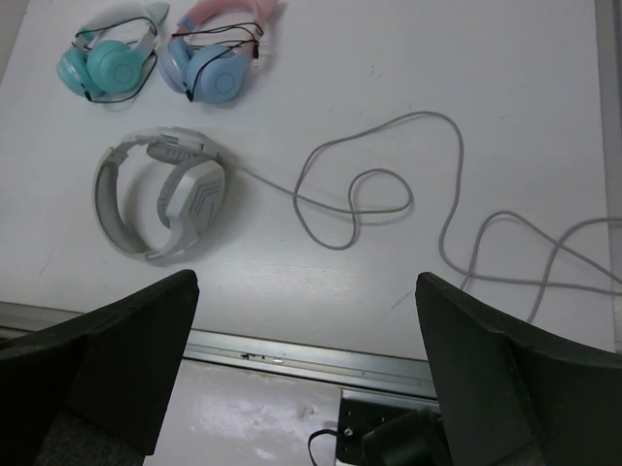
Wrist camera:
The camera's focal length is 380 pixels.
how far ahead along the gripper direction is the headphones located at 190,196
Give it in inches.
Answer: 10.7 inches
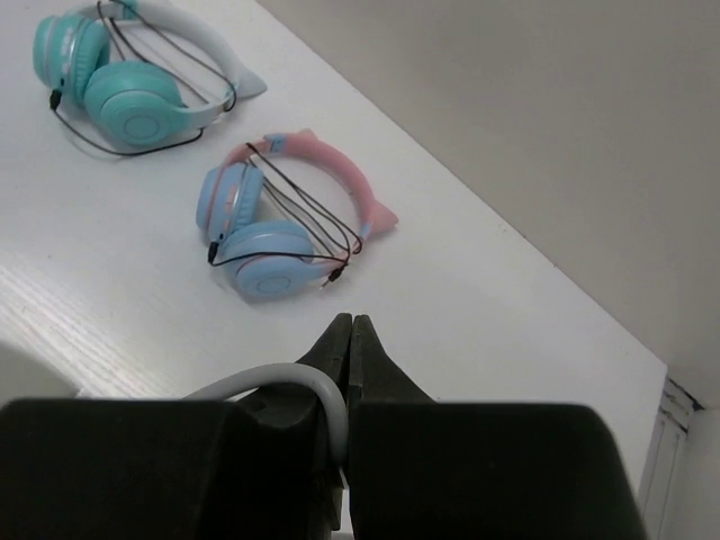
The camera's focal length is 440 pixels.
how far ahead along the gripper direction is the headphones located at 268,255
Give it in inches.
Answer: 7.5 inches
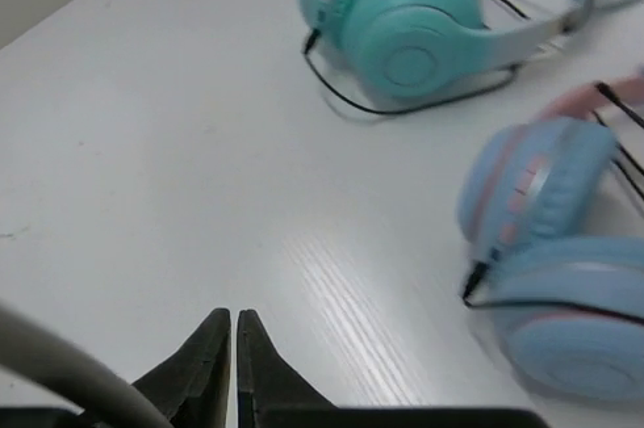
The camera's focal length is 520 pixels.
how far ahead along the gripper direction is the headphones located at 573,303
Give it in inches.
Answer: 1.6 inches
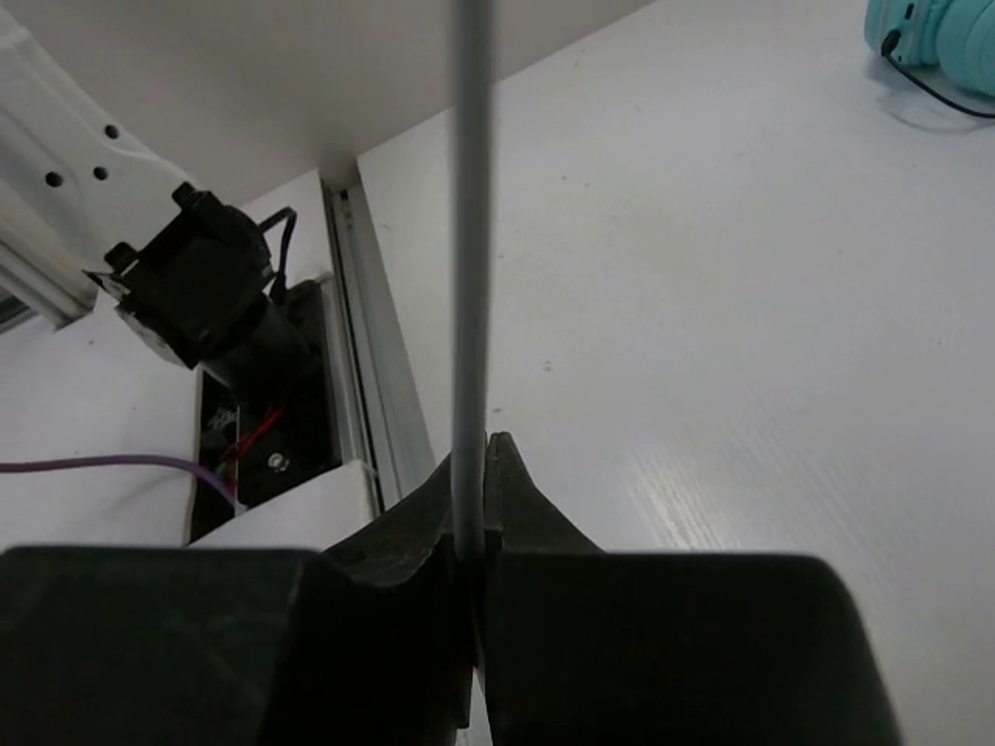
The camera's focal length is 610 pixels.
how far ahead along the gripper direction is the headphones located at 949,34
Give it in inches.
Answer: 12.0 inches
